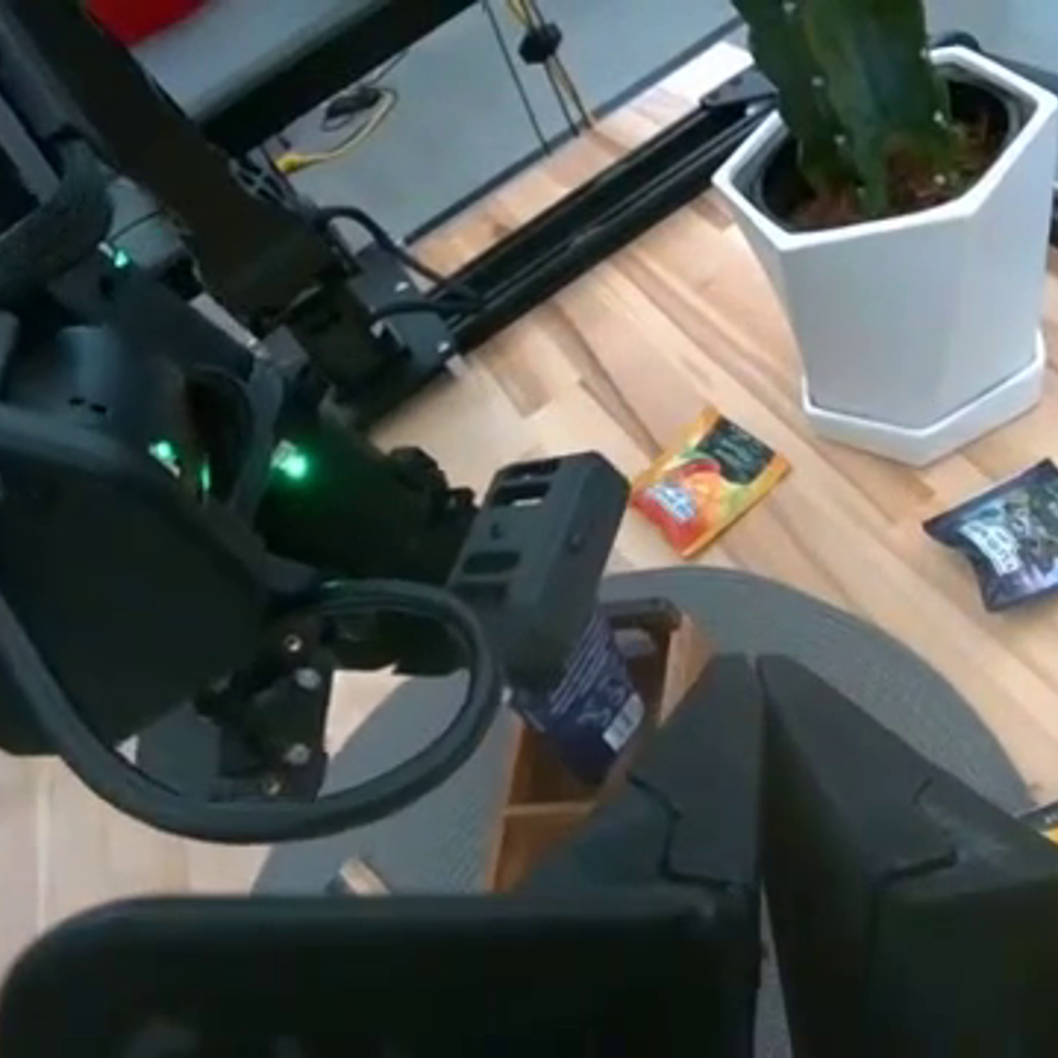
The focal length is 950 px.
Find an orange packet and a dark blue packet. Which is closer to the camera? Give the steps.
Orange packet: at (721, 468), depth ≈ 51.3 cm
Dark blue packet: at (586, 718), depth ≈ 35.5 cm
Depths: 35.5 < 51.3
Answer: dark blue packet
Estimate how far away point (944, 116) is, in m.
0.388
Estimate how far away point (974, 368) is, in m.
0.433
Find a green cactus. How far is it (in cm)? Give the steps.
Position in the image: (839, 48)
Opposite edges: (783, 116), (932, 73)
Span in pixels = √((932 − 783)² + (116 − 73)²) = 155 px
Physical span ≈ 6.0 cm
Distance from the camera = focal length × physical span ÷ span in pixels = 950 × 6.0 ÷ 155 = 36.8 cm
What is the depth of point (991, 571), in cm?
39.9
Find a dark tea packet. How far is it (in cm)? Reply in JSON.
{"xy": [1041, 539], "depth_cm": 40.9}
